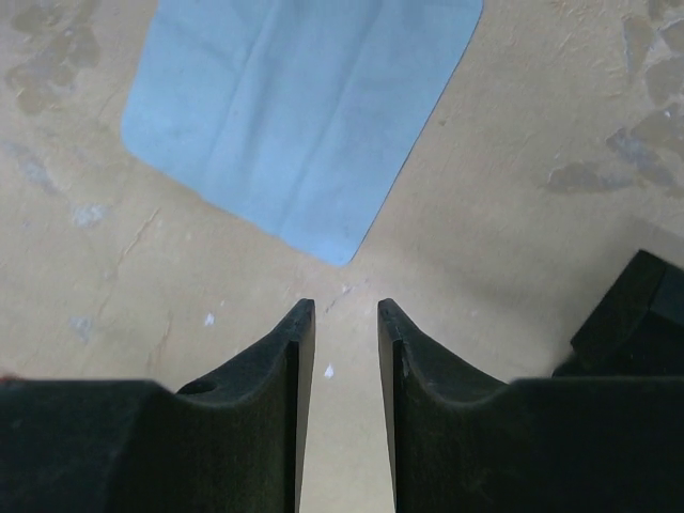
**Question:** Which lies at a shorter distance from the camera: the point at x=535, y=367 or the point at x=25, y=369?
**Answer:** I'd say the point at x=535, y=367.

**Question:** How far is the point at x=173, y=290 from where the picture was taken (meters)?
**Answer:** About 0.229 m.

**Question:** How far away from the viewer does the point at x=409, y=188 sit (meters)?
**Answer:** Depth: 0.193 m.

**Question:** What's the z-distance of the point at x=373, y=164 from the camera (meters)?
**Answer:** About 0.193 m from the camera.

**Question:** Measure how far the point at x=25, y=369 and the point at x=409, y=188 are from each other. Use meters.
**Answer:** 0.264 m

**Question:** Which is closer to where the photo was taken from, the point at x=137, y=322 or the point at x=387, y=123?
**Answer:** The point at x=387, y=123 is closer.

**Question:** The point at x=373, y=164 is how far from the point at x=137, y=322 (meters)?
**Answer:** Straight line: 0.161 m.

